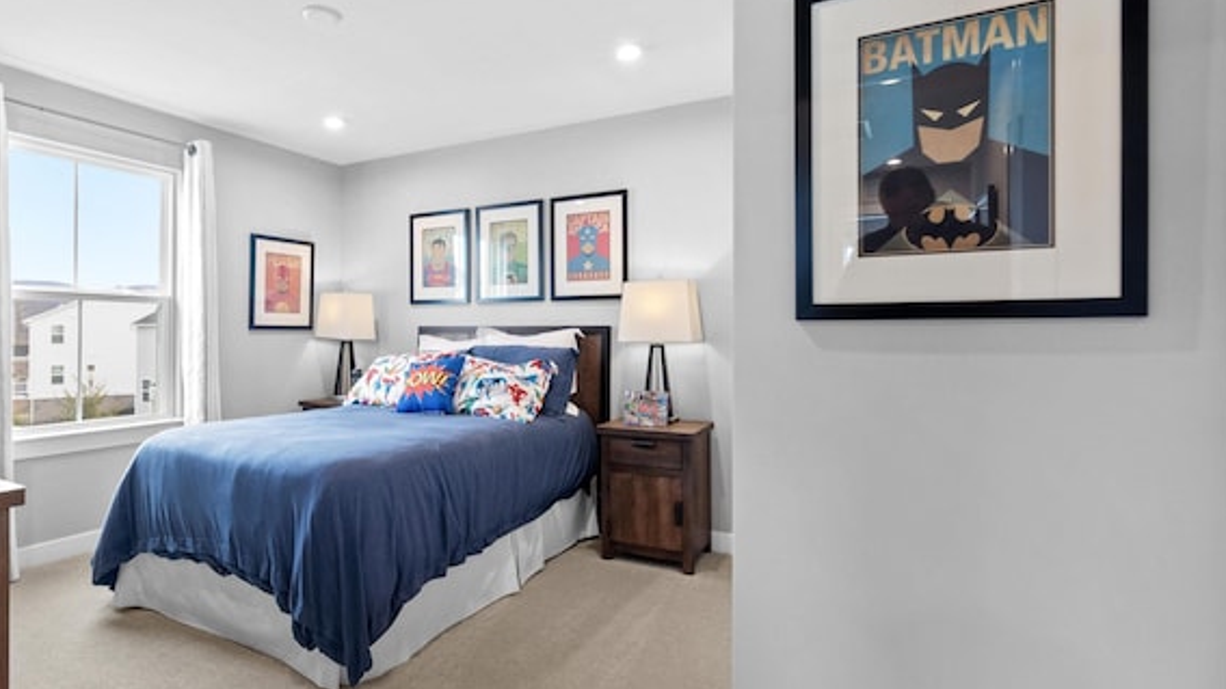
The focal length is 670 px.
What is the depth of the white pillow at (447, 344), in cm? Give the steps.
Edges: (417, 344), (477, 344)
Actual size: about 39.1 cm
Size in the image = 477 - 417 = 60 px
Distance from the camera = focal length * actual size / size in the image = 670 * 39.1 / 60 = 436.6 cm
